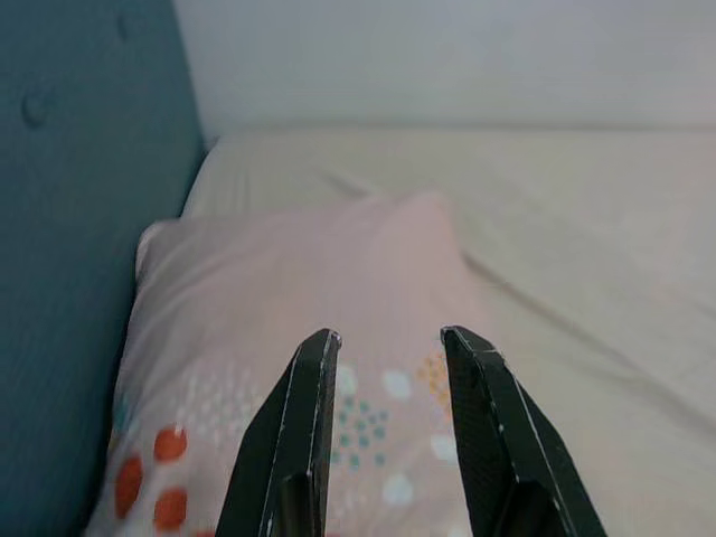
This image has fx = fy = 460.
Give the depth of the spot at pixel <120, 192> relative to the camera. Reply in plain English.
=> Maybe 18.7 in.
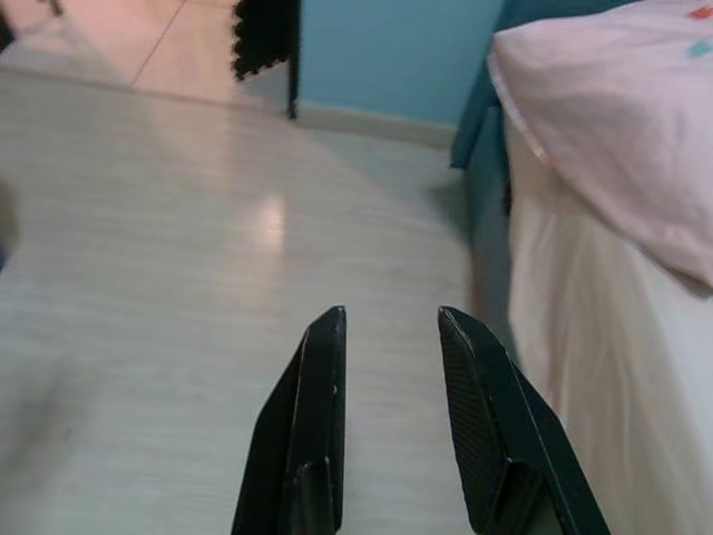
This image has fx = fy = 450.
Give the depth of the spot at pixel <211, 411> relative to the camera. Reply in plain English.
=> Maybe 30.7 in.
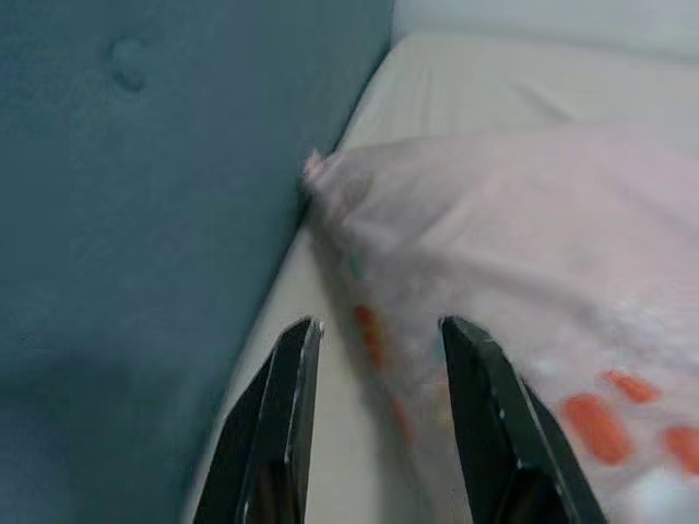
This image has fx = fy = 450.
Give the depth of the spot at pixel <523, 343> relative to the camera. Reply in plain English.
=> Maybe 10.4 in.
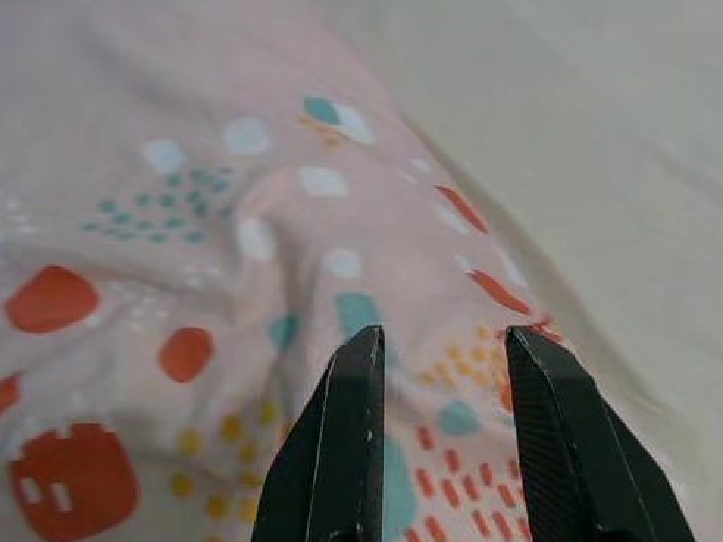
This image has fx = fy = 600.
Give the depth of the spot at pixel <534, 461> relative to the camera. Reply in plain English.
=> Maybe 3.6 in.
